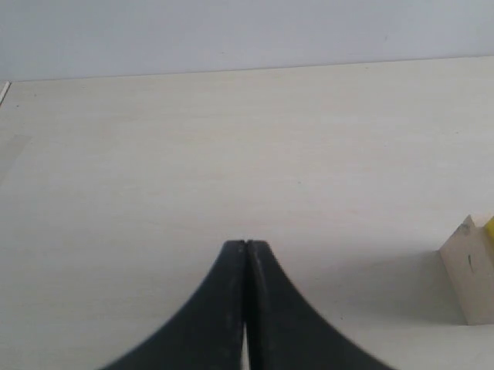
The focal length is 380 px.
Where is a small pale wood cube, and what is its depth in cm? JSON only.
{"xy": [467, 253], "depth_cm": 37.0}
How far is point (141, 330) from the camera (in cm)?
38.6
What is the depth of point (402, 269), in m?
0.415
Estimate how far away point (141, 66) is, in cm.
61.7
